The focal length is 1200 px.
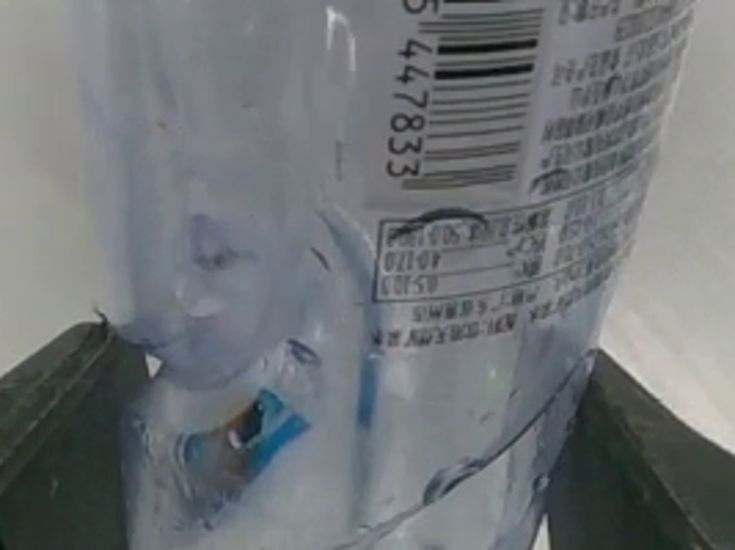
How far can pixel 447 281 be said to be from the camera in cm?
11.7

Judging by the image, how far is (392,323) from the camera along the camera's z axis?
118mm

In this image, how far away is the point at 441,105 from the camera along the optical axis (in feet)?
0.35

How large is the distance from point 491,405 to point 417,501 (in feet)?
0.04

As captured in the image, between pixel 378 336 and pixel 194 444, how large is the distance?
2.6 centimetres

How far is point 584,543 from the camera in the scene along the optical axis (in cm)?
11.4

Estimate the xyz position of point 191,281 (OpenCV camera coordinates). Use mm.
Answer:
(-18, 1, 122)

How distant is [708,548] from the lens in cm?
8.0

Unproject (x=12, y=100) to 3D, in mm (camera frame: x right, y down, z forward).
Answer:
(-58, -29, 195)

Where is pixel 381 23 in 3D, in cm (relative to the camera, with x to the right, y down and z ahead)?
(0.1, -2.2, 10.5)

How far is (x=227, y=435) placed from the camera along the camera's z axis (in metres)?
0.13

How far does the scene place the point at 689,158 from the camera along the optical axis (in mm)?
200

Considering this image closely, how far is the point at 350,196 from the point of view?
112 millimetres

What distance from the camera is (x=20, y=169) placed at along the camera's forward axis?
0.20m
